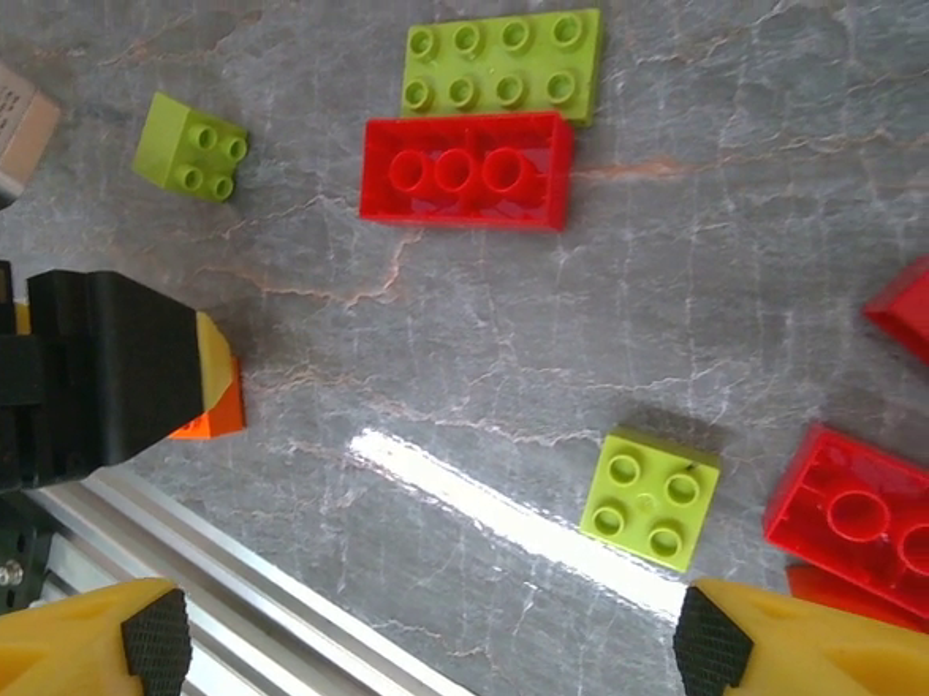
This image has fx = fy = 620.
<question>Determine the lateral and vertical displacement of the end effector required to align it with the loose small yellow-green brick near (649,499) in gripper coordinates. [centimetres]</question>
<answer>The in-plane displacement from the gripper axis to the loose small yellow-green brick near (649,499) amounts to 6.2 cm to the right and 3.5 cm down.</answer>
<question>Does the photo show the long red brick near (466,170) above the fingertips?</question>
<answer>Yep.</answer>
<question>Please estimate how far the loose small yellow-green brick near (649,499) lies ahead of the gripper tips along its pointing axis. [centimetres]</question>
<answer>Around 7.2 cm forward.</answer>
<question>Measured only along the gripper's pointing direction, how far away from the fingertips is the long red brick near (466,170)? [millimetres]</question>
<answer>133 mm from the fingertips.</answer>
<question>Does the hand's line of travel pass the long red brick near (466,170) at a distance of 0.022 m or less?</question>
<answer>nope</answer>
